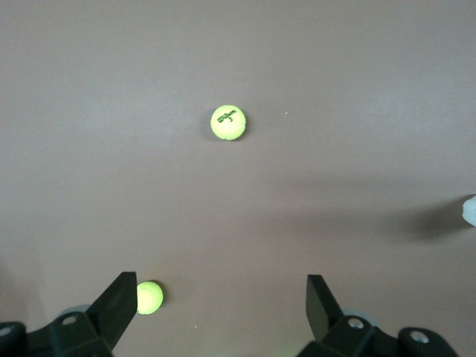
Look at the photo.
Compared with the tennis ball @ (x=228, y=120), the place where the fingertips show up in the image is lower.
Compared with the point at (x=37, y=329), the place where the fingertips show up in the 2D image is higher.
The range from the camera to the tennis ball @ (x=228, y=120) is 55 cm.
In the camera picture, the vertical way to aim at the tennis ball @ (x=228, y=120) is up.
